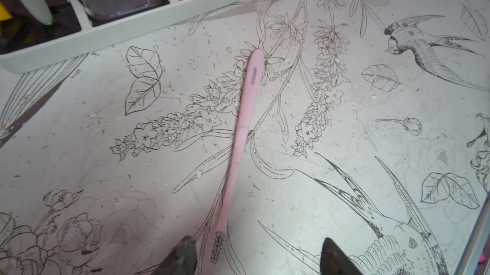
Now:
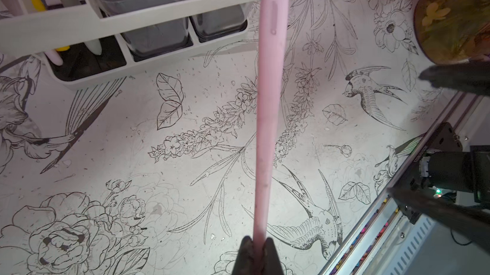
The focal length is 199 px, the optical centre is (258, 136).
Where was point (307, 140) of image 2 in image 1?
[347, 114]
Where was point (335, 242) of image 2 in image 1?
out of view
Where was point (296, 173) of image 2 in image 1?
[339, 164]
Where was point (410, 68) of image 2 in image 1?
[472, 13]
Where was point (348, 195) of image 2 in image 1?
[437, 195]
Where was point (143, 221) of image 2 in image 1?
[95, 257]
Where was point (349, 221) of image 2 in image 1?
[452, 240]
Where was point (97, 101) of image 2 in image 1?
[47, 85]
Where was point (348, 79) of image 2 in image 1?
[388, 33]
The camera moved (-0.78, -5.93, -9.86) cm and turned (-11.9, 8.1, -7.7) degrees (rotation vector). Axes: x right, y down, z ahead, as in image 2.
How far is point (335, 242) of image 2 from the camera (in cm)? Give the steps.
In image 1: out of view, so can't triangulate
Depth by eye ≈ 31.4 cm
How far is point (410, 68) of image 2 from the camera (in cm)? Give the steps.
In image 1: (472, 13)
Lens distortion: small, but non-square pixels can throw off triangulation
Depth by eye ≈ 39.0 cm
